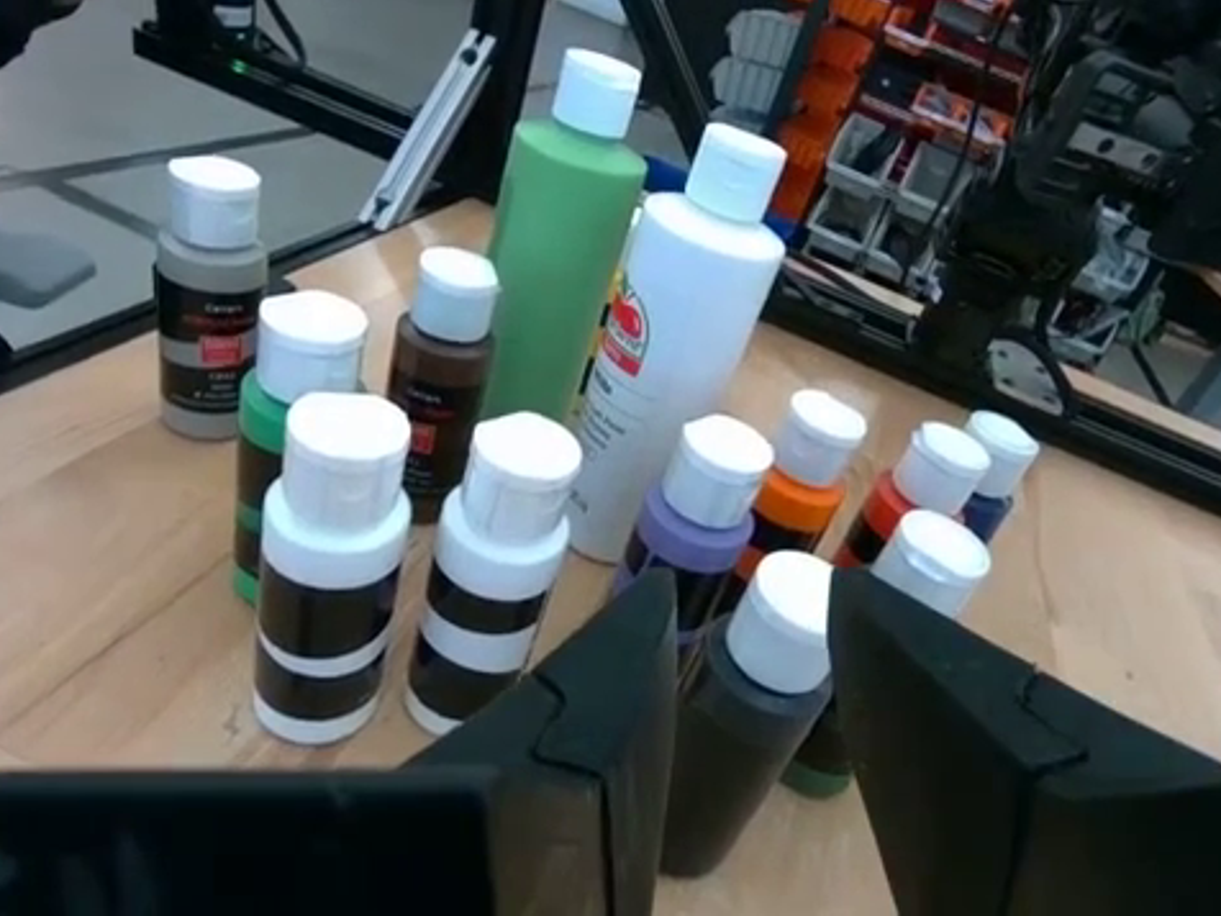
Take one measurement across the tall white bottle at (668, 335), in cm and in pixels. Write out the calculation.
True size ≈ 16.5 cm
Opposite edges: (578, 553), (752, 134)
Size in the image = √((752 - 578)² + (553 - 134)²) = 454 px
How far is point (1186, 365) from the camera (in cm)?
357.4
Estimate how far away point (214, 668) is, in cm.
23.9
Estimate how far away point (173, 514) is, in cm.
28.0
